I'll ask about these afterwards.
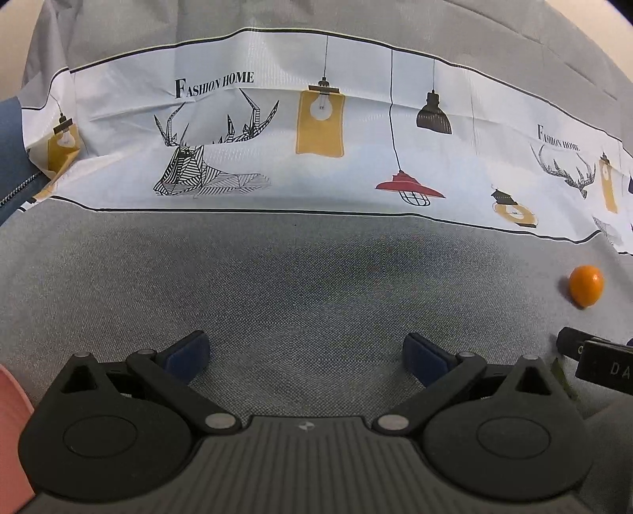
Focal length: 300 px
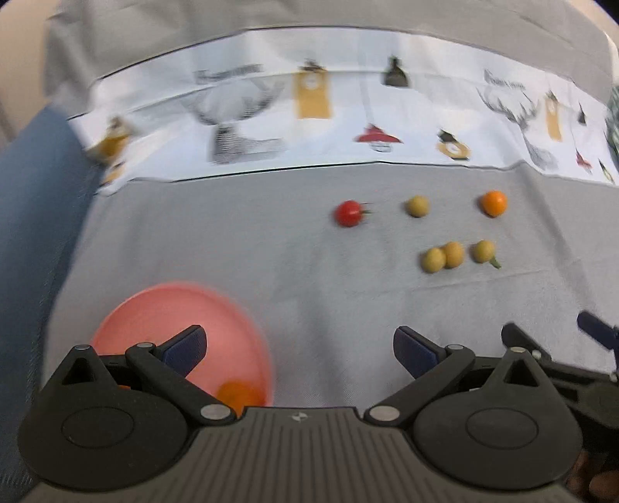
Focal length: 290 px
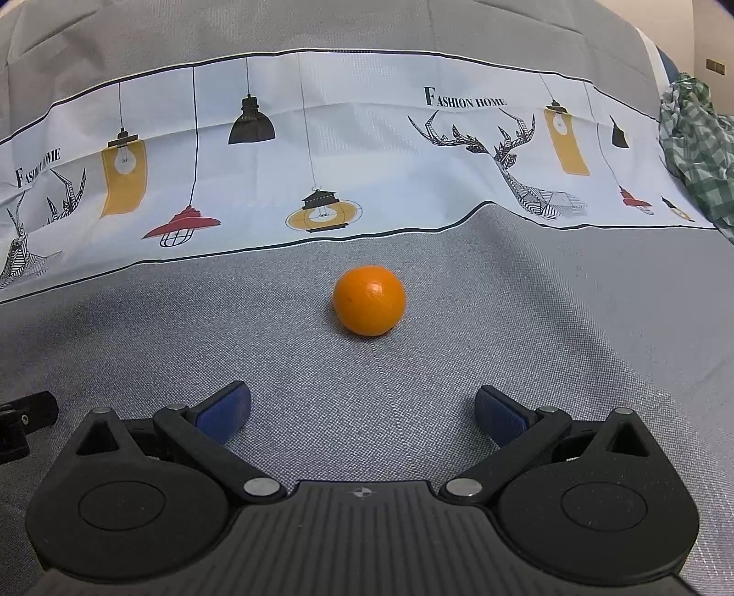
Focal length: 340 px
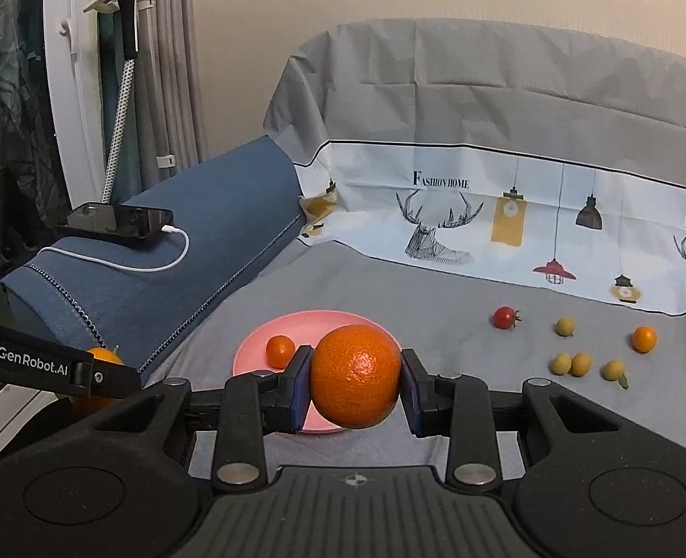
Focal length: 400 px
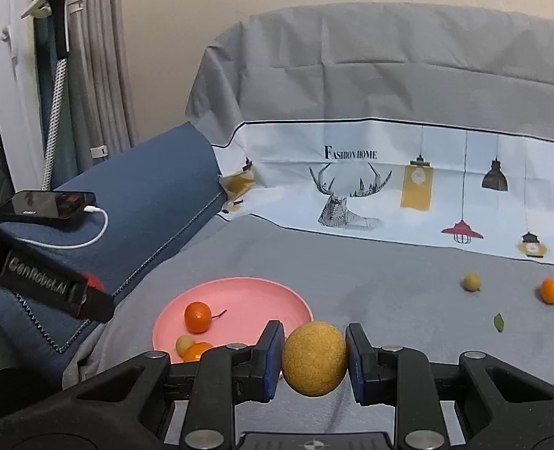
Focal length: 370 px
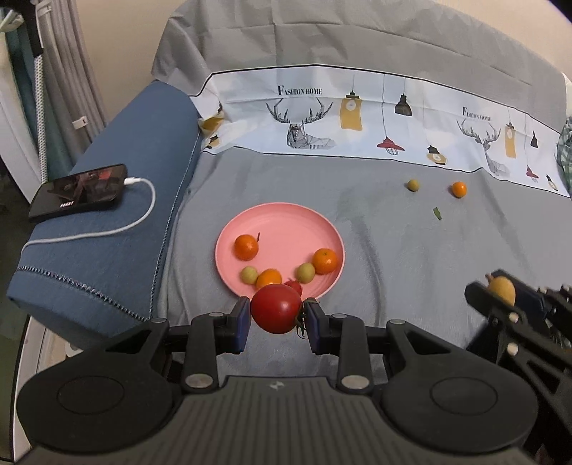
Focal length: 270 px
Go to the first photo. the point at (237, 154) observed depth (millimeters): 325
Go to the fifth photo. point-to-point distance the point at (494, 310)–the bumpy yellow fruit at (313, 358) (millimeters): 450
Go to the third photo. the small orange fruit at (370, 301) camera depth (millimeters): 174
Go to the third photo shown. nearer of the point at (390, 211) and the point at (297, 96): point at (390, 211)
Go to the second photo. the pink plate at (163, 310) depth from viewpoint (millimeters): 274
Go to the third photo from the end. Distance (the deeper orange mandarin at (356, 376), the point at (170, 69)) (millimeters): 1142
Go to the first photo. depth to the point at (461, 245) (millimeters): 229
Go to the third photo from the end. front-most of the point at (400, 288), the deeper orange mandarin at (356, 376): deeper orange mandarin at (356, 376)
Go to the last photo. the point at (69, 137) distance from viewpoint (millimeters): 604
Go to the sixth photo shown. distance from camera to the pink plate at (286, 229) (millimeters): 459
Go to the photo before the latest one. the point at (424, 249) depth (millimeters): 607
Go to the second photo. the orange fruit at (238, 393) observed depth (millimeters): 211
